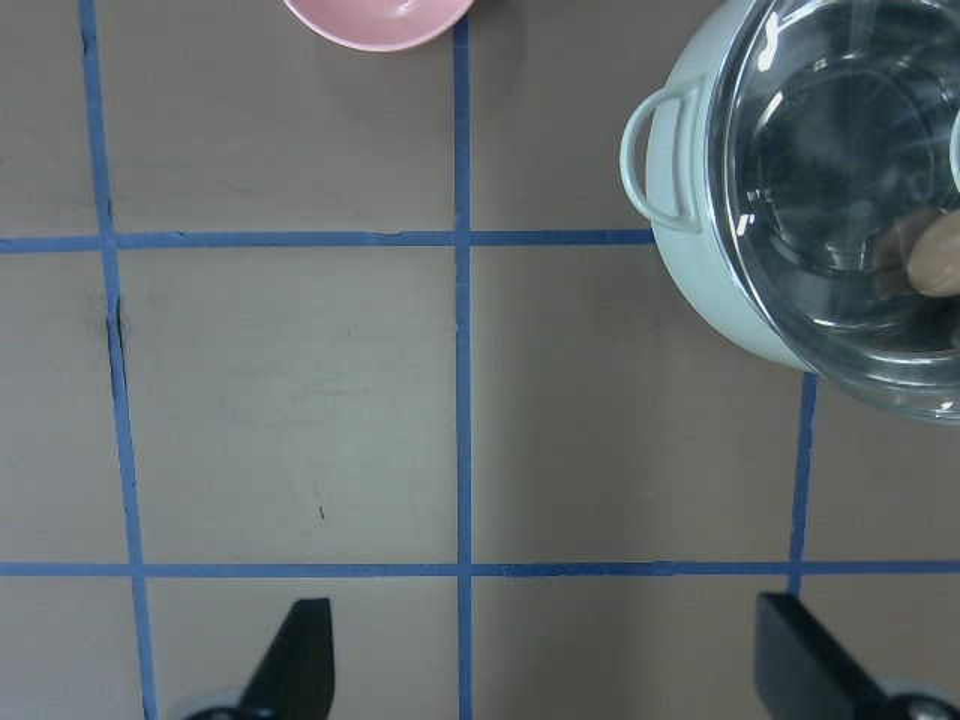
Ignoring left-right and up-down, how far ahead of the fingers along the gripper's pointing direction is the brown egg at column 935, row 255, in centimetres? 24.7 centimetres in the pointing direction.
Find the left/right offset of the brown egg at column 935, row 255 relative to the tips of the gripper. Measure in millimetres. For the brown egg at column 935, row 255: 247 millimetres to the right.
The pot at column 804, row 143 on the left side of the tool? no
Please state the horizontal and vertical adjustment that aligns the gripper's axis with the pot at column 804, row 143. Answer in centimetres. In the gripper's own frame, pointing the fingers straight at the pot at column 804, row 143 calls for a shift of 17.9 centimetres to the right and 16.1 centimetres up.
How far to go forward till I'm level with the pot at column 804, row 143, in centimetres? Estimated 27.0 centimetres.
